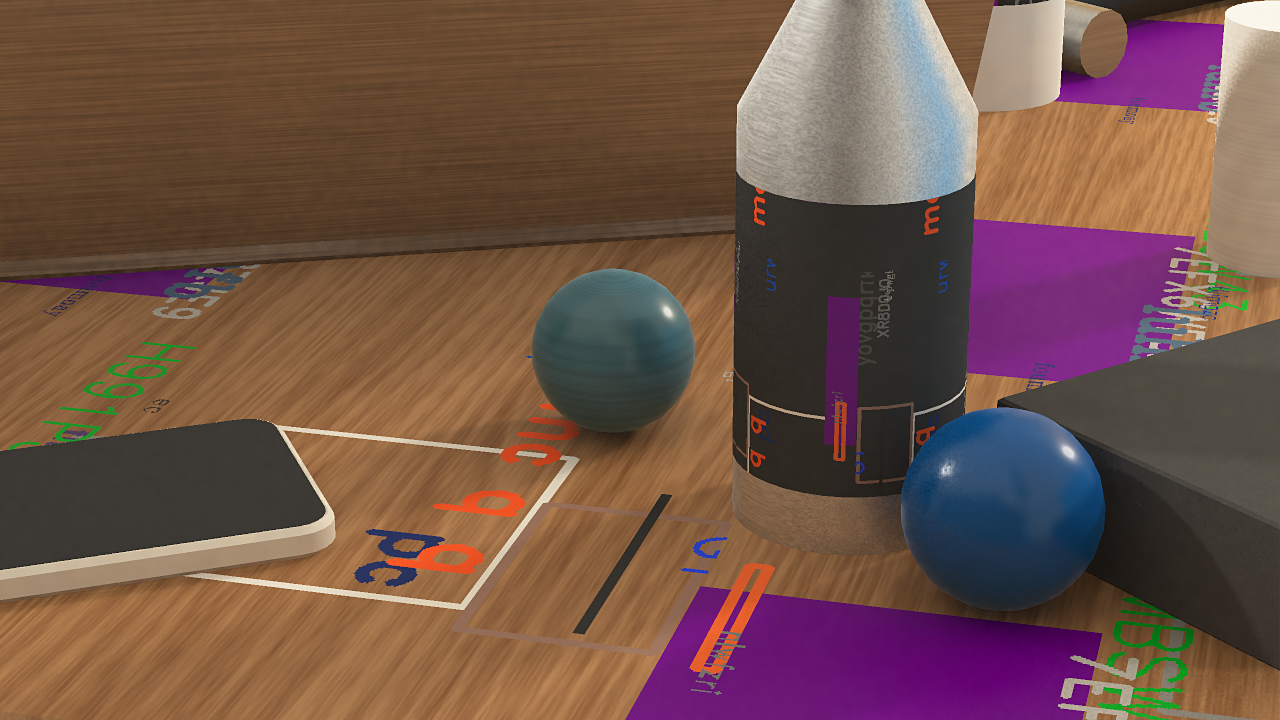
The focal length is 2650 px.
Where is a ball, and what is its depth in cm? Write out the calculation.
Pixel: (1002, 509)
Opposite edges: (931, 437), (1074, 580)
Size in the image = √((1074 - 931)² + (580 - 437)²) = 202 px
Actual size ≈ 4.4 cm
Depth = focal length × actual size / size in the image = 2650 × 4.4 / 202 = 57.7 cm
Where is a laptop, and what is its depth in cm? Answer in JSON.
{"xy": [373, 125], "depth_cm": 79.0}
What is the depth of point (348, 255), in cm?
82.6
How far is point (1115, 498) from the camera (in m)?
0.603
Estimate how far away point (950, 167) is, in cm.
60.0
